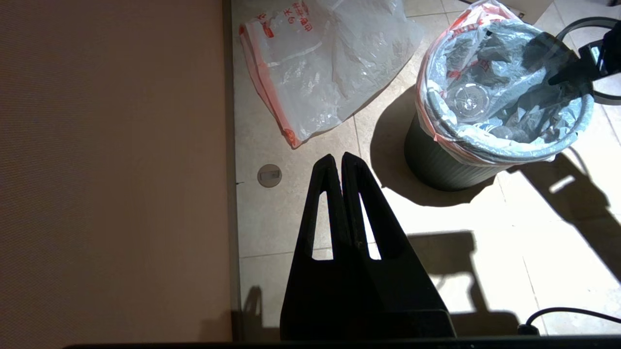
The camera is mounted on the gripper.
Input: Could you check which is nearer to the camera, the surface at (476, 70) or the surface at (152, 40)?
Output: surface at (152, 40)
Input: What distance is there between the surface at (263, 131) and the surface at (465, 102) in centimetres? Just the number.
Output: 48.8
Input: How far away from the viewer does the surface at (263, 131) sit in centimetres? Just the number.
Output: 84.2
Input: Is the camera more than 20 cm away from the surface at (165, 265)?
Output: yes
